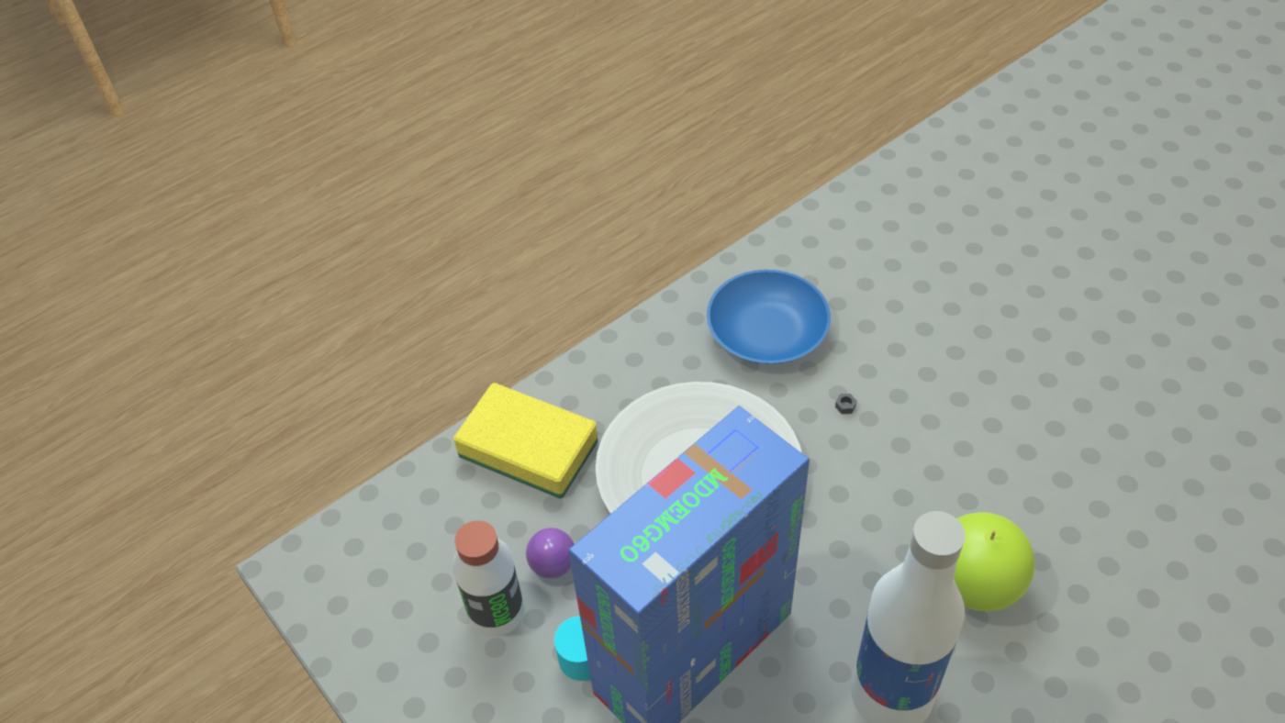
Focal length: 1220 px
viewer distance to the bottle at (911, 627) (centimetres) ... 76.6
spatial distance the bottle at (911, 627) to the ball at (549, 552) (centimetres) ... 30.0
closer one (point (157, 324), the ball at (549, 552)) ... ball at (549, 552)
more distant: the bowl at (768, 316) or point (179, 376) ... point (179, 376)
